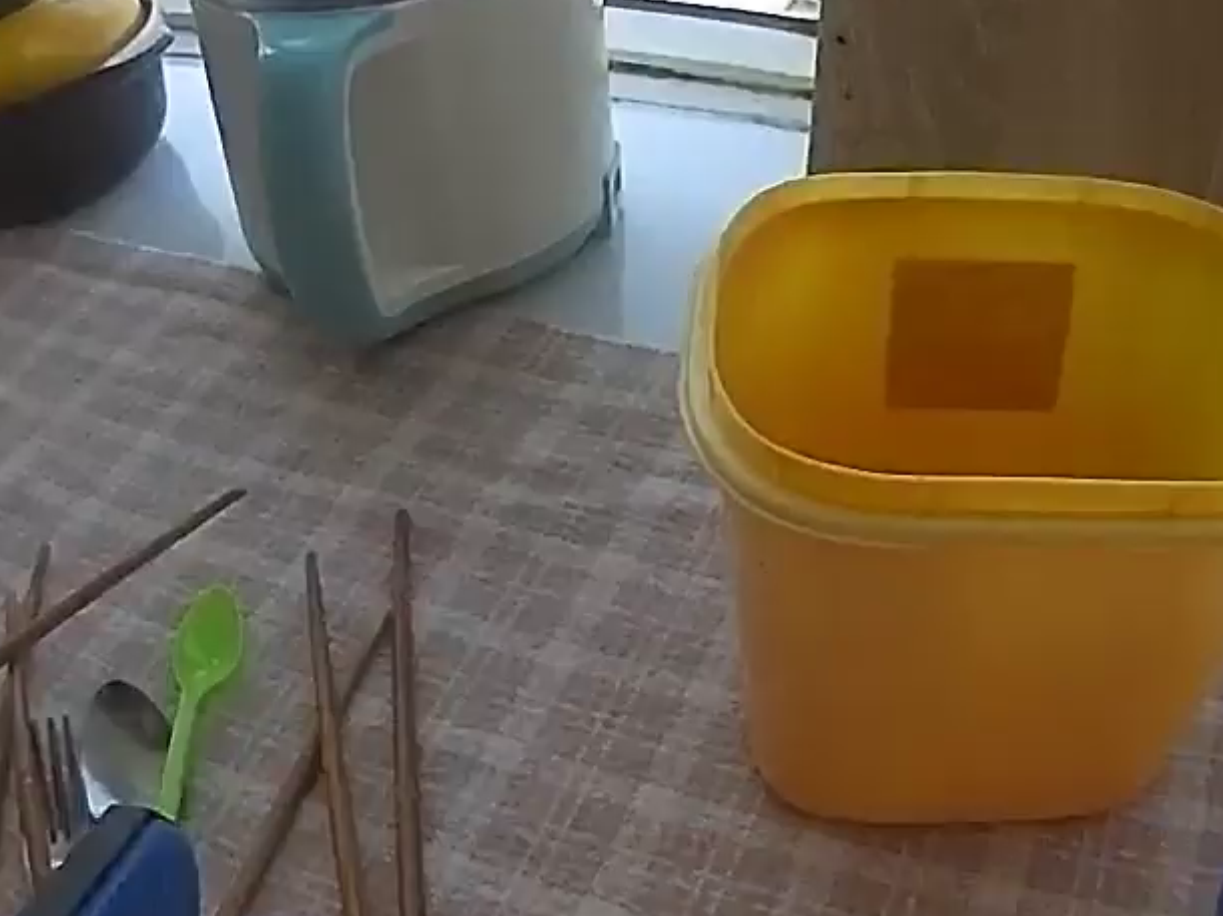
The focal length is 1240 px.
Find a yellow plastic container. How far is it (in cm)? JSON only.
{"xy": [949, 508], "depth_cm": 22.3}
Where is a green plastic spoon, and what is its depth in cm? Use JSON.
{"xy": [213, 618], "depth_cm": 37.4}
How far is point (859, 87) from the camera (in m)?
0.511
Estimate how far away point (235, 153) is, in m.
0.472
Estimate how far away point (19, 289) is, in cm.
52.5
